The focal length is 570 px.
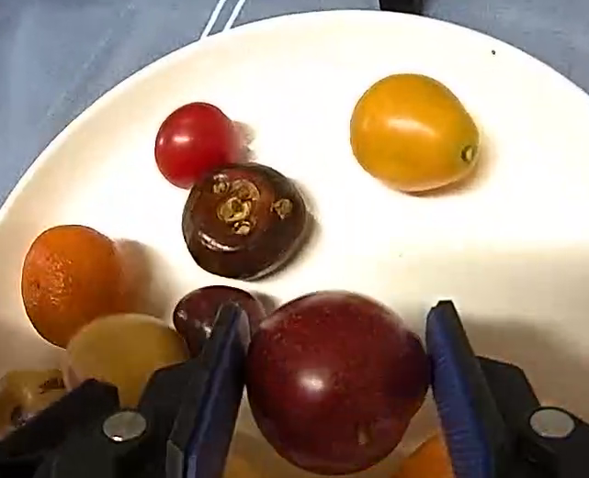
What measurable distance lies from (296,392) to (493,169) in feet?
0.353

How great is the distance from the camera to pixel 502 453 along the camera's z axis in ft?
0.244

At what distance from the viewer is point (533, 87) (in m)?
0.163

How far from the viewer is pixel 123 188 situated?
0.733 feet

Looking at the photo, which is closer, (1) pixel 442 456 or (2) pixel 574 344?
(1) pixel 442 456

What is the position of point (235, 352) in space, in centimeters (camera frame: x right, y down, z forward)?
(-1.2, 2.3, 11.1)

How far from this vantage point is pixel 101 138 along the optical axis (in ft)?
0.728

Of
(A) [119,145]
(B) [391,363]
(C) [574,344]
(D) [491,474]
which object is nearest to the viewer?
(D) [491,474]

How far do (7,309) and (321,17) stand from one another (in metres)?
0.169

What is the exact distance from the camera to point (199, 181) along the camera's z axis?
19.4 centimetres

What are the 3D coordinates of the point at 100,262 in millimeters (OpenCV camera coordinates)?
(-66, 9, 184)

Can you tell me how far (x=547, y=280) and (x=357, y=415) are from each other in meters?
0.085

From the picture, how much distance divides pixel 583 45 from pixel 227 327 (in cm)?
17.1

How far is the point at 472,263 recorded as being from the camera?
0.170 meters

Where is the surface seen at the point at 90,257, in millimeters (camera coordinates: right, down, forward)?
(-69, 7, 183)

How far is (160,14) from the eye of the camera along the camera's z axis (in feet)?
0.926

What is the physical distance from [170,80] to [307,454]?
6.41 inches

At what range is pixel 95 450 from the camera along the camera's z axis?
0.246 feet

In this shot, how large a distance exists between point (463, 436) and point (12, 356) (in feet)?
0.600

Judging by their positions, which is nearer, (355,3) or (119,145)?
(119,145)

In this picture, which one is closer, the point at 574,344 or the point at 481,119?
the point at 574,344

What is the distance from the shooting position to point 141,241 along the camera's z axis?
0.705 ft

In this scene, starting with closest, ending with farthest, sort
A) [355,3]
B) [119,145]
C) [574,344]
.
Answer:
[574,344]
[119,145]
[355,3]
